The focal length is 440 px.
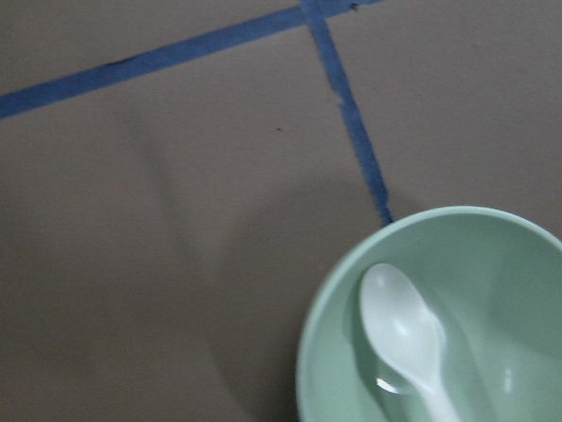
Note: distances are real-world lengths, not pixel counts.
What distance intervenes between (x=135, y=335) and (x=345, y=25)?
0.607ft

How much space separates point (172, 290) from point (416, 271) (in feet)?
0.394

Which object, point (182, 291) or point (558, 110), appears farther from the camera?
point (558, 110)

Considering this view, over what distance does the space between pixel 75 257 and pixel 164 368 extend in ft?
0.221

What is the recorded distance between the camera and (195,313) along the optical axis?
8.41 inches

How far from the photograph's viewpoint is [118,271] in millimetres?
209

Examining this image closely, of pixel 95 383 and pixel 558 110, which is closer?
pixel 95 383

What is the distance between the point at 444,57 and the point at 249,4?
10.5cm

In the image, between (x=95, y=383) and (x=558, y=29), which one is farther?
(x=558, y=29)

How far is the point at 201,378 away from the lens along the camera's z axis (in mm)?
214

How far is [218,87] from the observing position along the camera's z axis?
215 millimetres

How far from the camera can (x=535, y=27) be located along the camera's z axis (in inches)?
9.52

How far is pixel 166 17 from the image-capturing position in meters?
0.211

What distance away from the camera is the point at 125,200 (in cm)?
21.0

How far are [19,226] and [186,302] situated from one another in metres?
0.084

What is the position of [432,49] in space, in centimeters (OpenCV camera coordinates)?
(8.0, -8.5, 23.2)

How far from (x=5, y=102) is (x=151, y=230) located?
88mm

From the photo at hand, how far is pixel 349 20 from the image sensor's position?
22.5 centimetres

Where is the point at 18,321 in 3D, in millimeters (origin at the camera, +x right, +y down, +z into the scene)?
(-120, 50, 201)

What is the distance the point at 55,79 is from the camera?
20.5cm

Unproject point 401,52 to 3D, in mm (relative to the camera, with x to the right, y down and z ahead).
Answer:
(62, -82, 229)
